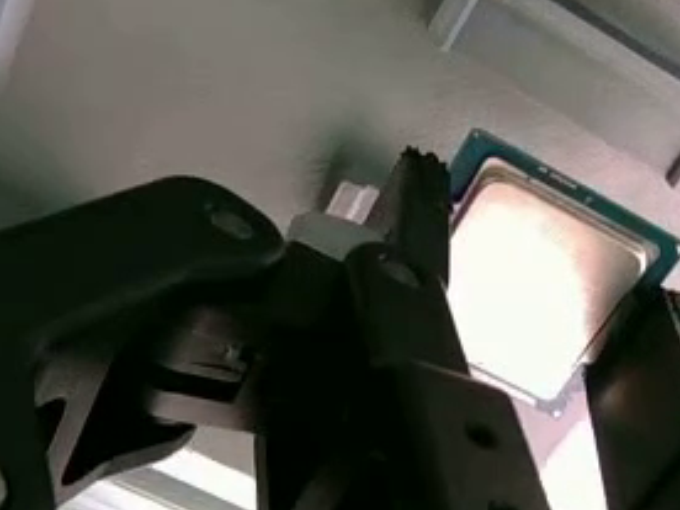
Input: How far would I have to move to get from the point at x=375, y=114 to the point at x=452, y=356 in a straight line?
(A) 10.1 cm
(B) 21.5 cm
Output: (A) 10.1 cm
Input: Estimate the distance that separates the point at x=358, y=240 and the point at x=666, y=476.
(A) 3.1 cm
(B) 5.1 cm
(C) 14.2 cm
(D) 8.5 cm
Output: (B) 5.1 cm
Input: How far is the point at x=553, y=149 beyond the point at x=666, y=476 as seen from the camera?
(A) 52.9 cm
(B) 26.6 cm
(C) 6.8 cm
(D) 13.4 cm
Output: (C) 6.8 cm
